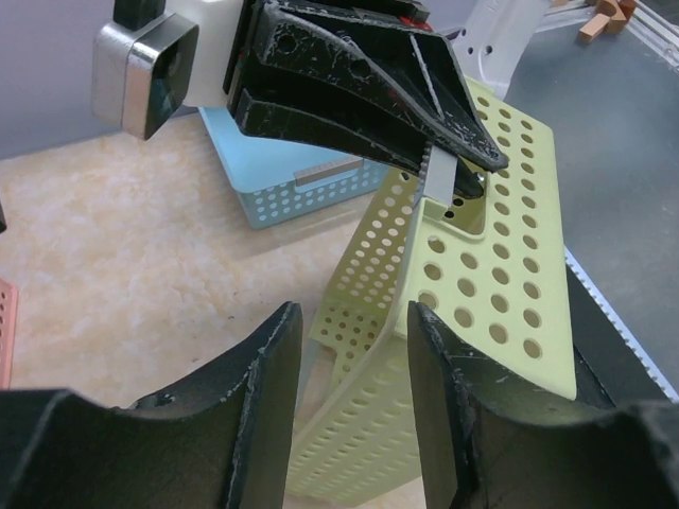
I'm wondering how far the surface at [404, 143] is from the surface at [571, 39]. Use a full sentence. The segment joining the surface at [571, 39] and the surface at [404, 143] has a length of 29 inches.
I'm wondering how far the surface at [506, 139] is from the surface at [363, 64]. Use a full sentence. The segment joining the surface at [363, 64] and the surface at [506, 139] has a length of 4 inches.
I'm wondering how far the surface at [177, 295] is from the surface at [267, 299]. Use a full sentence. The segment joining the surface at [267, 299] and the surface at [177, 295] has a length of 4 inches.
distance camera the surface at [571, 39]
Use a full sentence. The surface at [571, 39] appears at a camera distance of 30 inches.
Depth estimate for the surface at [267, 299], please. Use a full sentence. The image puts the surface at [267, 299] at a depth of 20 inches.
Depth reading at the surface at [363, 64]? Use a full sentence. The distance between the lens and the surface at [363, 64] is 8 inches.
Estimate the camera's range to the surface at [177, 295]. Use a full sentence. The surface at [177, 295] lies at roughly 20 inches from the camera.
